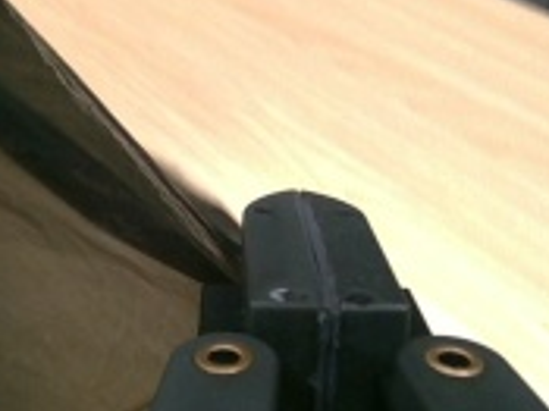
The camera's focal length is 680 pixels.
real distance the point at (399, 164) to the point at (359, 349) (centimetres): 25.3
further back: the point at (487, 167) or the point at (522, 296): point at (487, 167)
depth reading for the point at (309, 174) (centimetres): 32.6
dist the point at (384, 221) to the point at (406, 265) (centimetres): 2.5
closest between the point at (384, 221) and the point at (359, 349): point at (359, 349)
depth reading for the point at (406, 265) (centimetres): 29.0
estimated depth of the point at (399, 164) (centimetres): 32.8
